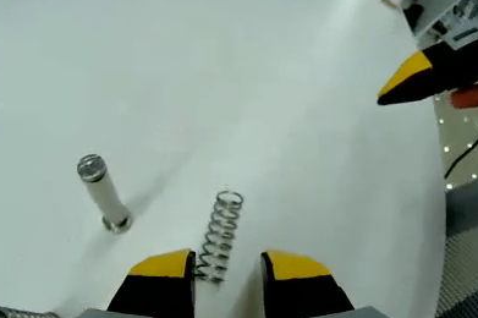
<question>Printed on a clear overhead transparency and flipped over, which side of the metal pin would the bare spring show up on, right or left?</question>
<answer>Left</answer>
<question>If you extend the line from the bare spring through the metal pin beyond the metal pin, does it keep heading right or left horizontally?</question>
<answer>Left</answer>
